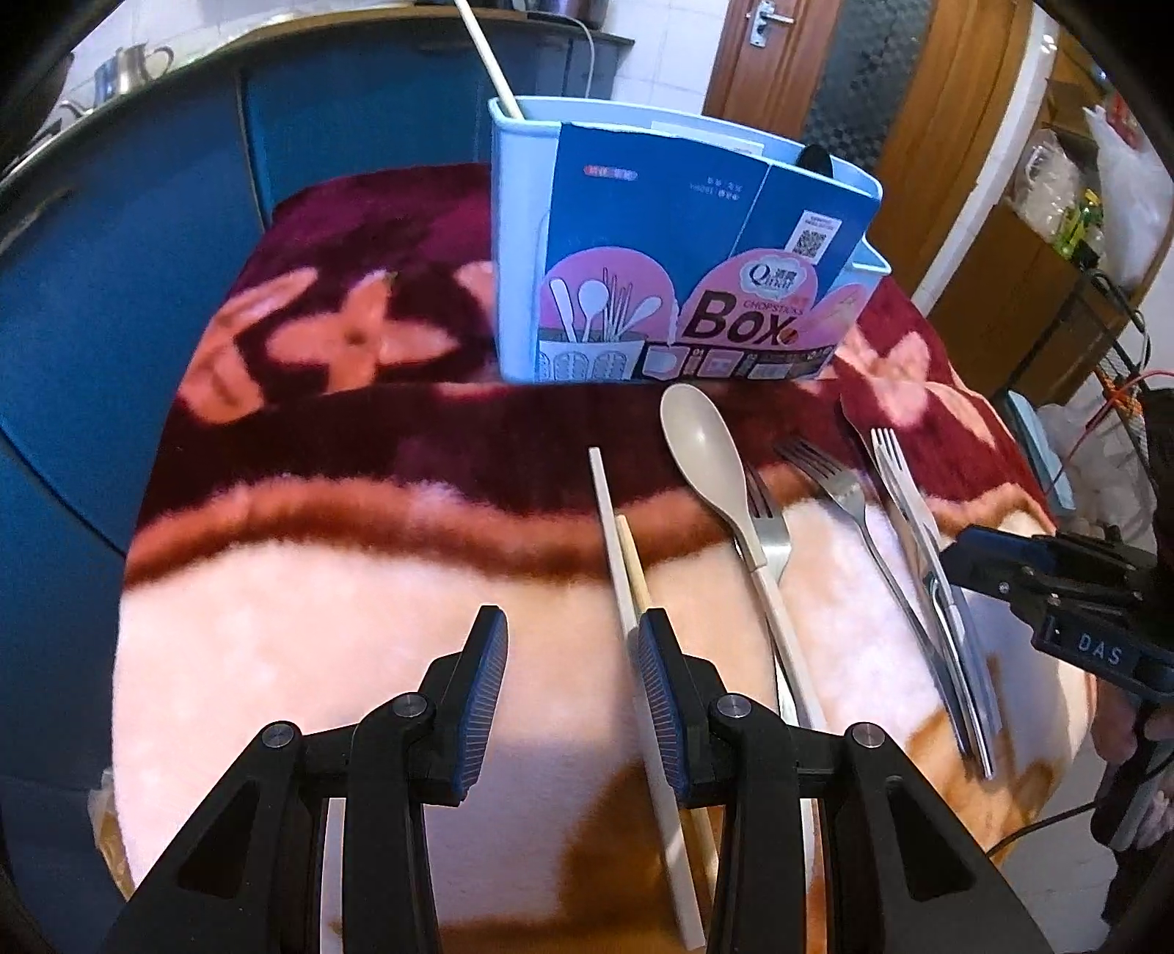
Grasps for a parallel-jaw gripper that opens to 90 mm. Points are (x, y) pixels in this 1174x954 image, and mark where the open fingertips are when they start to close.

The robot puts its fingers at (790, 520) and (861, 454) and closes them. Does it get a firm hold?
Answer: Yes

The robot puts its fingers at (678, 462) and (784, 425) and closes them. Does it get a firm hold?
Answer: No

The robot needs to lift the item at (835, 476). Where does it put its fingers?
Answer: [[812, 516], [864, 479]]

